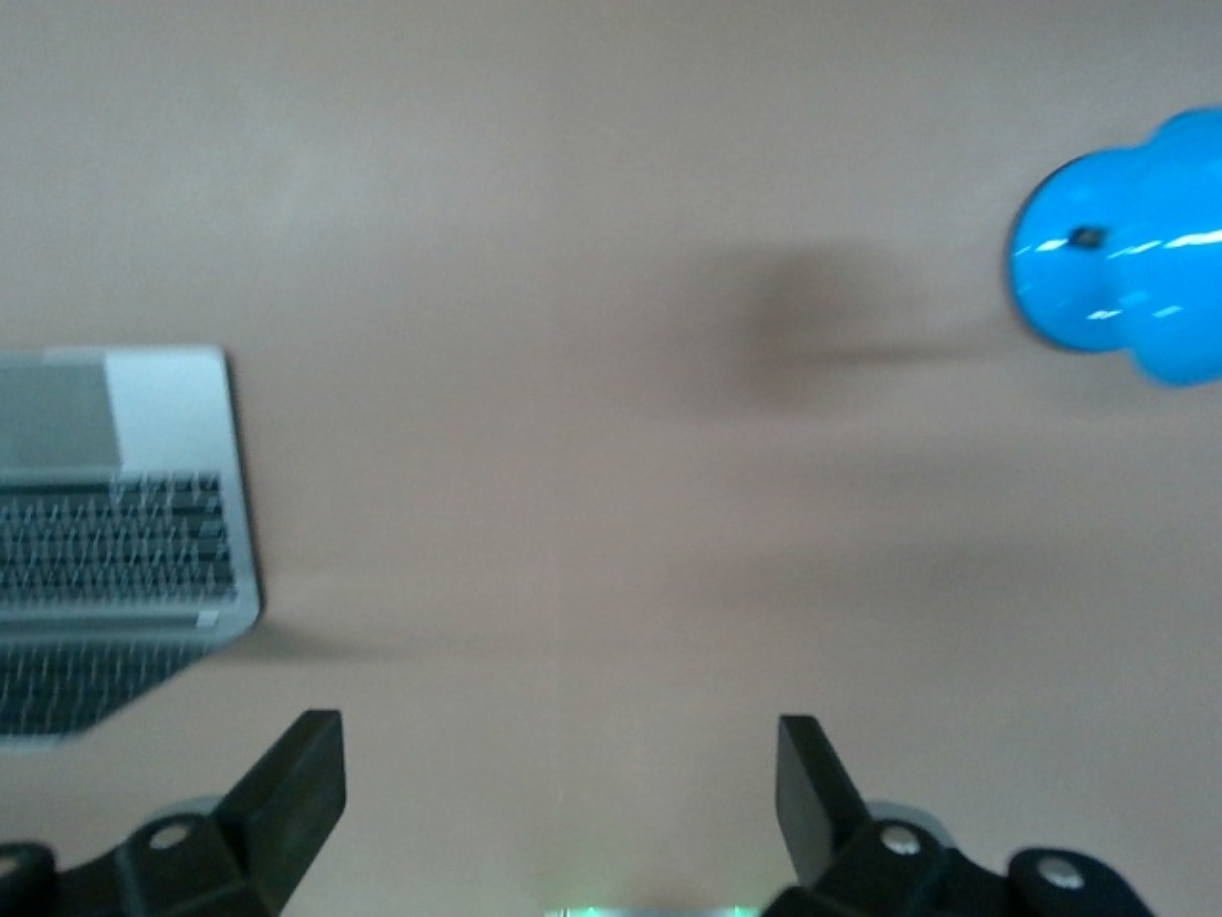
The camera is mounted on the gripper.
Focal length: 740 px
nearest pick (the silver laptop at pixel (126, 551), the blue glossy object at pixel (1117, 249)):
blue glossy object
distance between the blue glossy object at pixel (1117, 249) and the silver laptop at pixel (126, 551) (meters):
0.65
